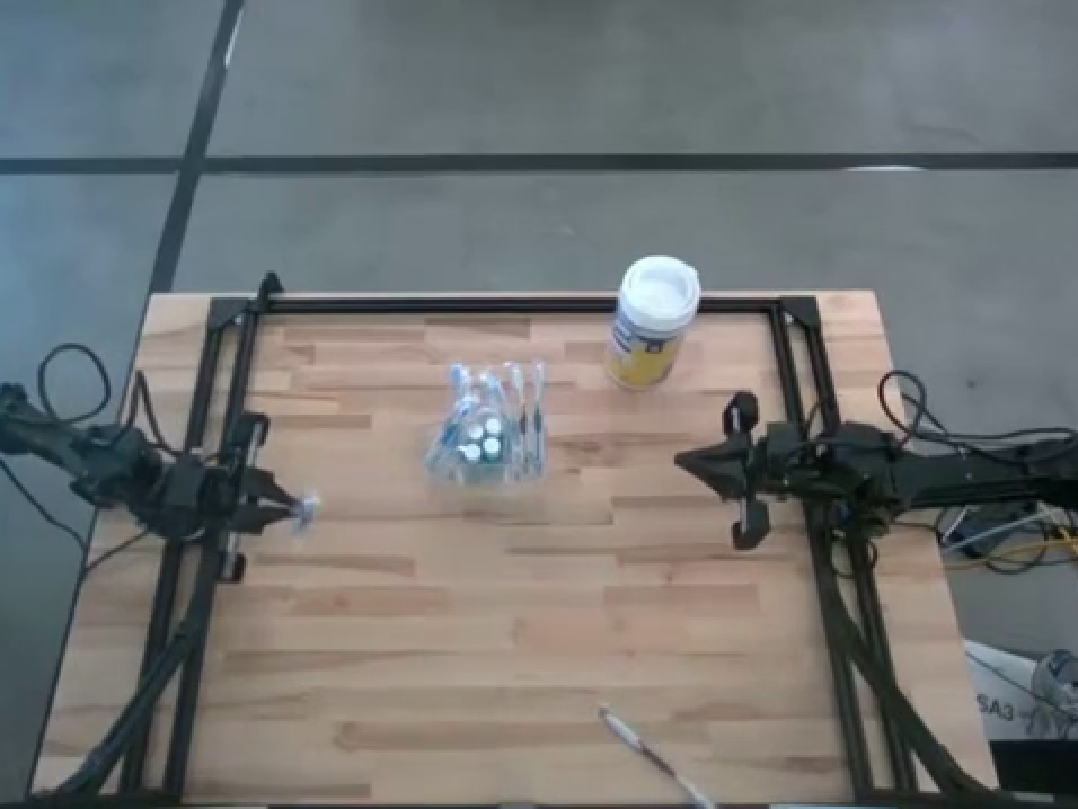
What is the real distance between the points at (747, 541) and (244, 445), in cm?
56.8
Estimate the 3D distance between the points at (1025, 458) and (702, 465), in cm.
35.9
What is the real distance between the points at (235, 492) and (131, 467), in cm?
10.5
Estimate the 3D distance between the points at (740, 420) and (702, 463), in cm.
8.9
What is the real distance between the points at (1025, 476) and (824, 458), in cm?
22.3
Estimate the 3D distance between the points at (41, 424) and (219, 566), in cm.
29.1
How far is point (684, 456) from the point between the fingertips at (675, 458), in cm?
1.1
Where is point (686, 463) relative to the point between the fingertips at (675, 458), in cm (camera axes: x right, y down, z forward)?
1.1, 0.5, -0.9
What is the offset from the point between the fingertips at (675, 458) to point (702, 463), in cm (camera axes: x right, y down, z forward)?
2.9, 0.5, -1.1
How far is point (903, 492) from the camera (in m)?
0.836
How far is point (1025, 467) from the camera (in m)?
0.809
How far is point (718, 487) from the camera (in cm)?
86.7
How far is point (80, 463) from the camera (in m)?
0.800
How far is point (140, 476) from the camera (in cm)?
72.8
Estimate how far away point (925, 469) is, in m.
0.843
